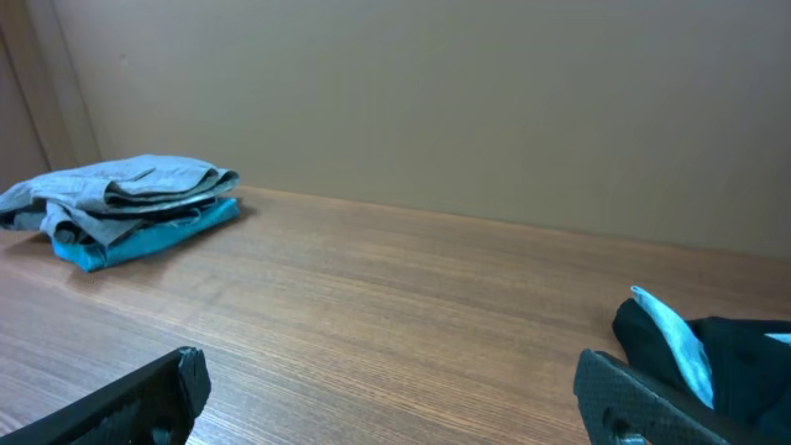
**sideways move needed to align with the black garment at <748, 356>? Use a full sentence.**
The left-right offset of the black garment at <748, 356> with respect to the end effector is 11.2 in to the right.

**How far does the arm still need to advance before the fingertips are even with the black garment at <748, 356>? Use a full sentence.**
Along the gripper's pointing direction, the black garment at <748, 356> lies ahead of the fingertips by 6.9 in.

